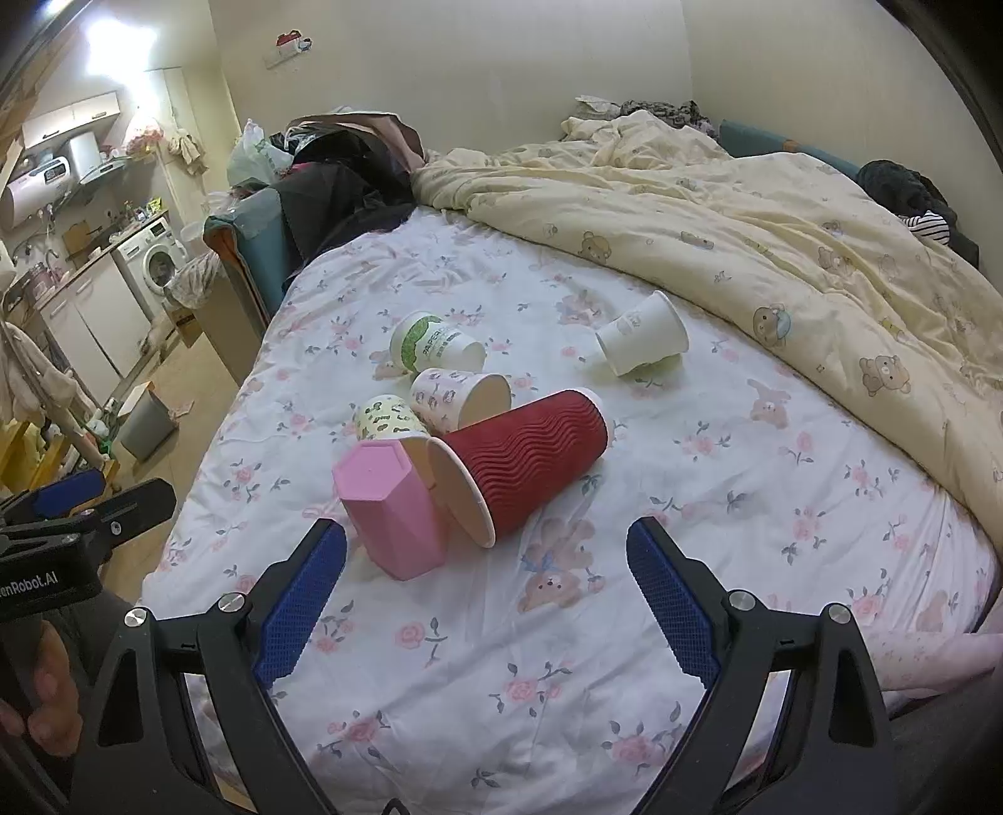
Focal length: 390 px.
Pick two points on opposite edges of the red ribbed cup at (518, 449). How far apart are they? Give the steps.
Actual size: about 7.0 cm
Endpoints: (496, 416), (551, 498)
Size in the image = sqrt((551 - 496)^2 + (498 - 416)^2) = 99 px
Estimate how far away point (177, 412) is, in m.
1.322
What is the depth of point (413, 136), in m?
1.061
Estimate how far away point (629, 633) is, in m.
0.204
